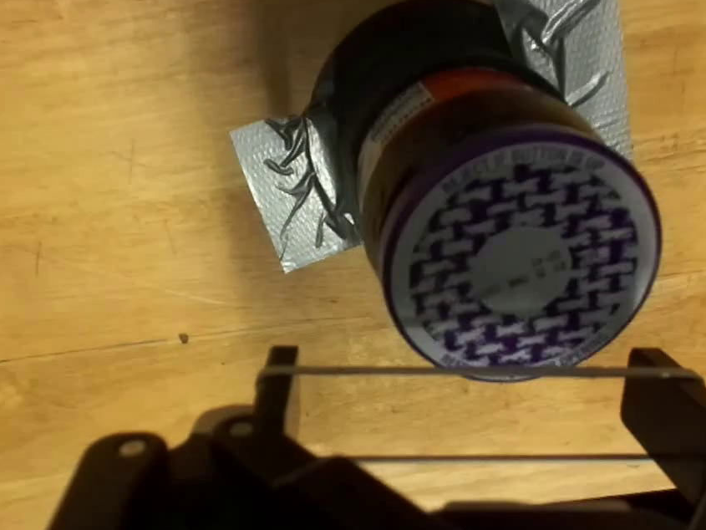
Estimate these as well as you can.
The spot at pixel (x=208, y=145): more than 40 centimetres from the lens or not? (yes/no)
no

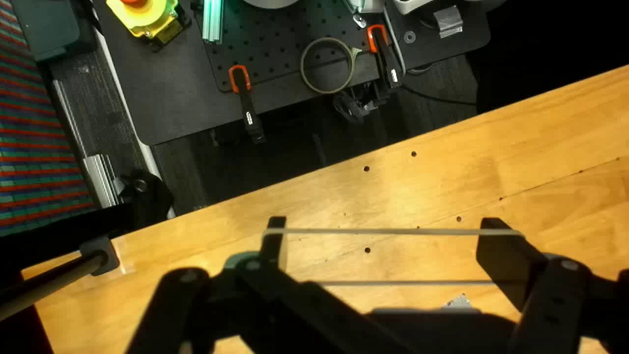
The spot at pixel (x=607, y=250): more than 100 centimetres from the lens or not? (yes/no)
no

